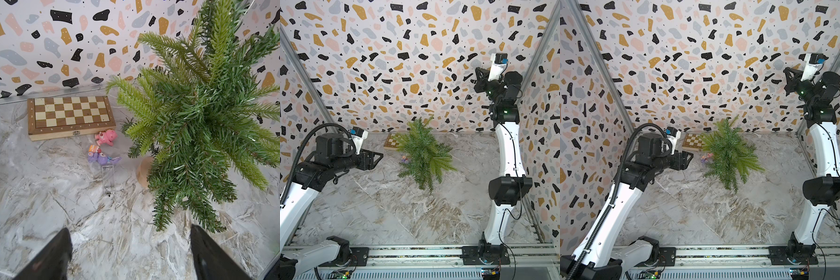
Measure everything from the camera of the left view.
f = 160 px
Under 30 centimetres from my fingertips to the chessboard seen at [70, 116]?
no
